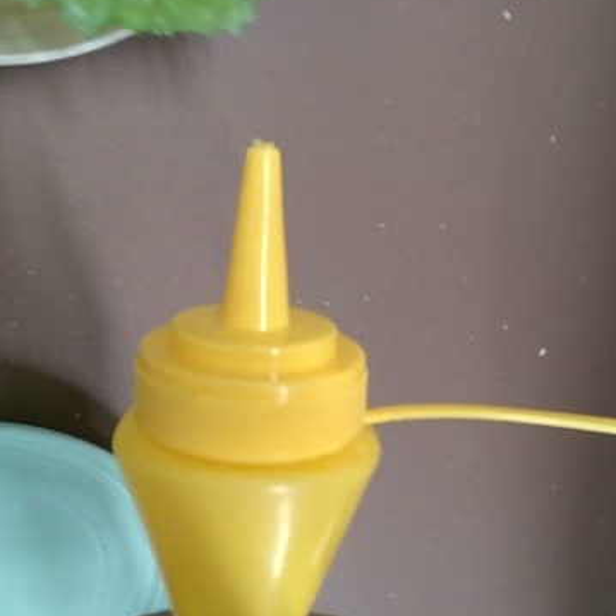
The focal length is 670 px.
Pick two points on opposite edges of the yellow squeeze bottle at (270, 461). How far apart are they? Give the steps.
Real size ≈ 4.2 cm
Opposite edges: (135, 406), (358, 498)
Apparent size = √((358 − 135)² + (498 − 406)²) = 241 px
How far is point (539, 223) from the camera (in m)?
0.341
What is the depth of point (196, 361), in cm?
10.7
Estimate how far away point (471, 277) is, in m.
0.338
